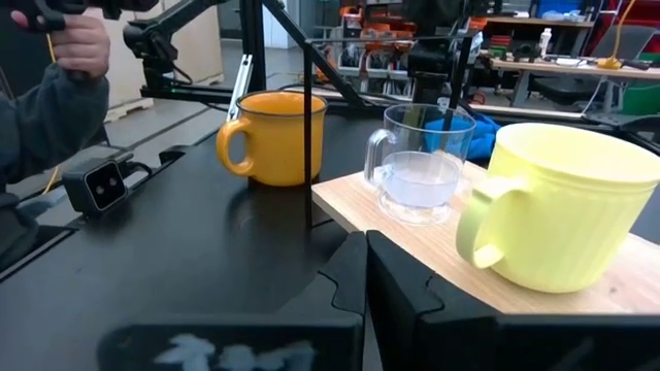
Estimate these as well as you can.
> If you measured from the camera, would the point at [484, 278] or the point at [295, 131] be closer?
The point at [484, 278]
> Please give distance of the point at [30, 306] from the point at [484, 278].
32.7 cm
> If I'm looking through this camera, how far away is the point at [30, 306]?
24.8 cm
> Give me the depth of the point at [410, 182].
25.7 cm
